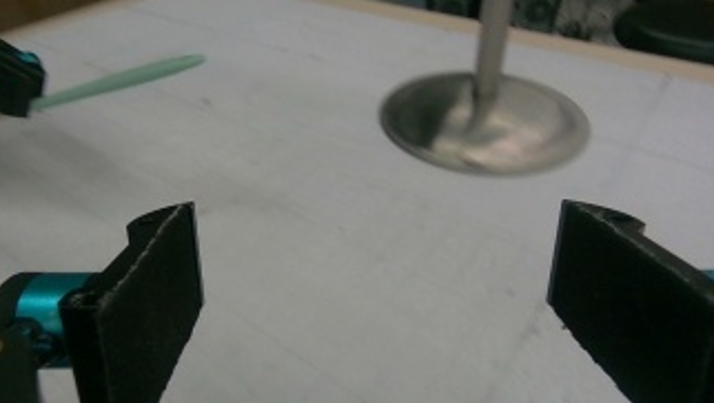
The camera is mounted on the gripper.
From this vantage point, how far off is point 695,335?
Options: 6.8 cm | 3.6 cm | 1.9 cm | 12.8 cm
6.8 cm
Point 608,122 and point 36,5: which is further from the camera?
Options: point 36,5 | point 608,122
point 36,5
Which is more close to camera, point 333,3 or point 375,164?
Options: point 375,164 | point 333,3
point 375,164
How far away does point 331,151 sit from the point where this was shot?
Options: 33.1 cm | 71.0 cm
33.1 cm
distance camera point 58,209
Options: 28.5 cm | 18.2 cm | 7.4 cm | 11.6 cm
28.5 cm
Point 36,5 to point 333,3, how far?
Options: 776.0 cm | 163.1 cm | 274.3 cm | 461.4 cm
163.1 cm
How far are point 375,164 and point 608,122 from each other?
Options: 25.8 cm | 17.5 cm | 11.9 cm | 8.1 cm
17.5 cm
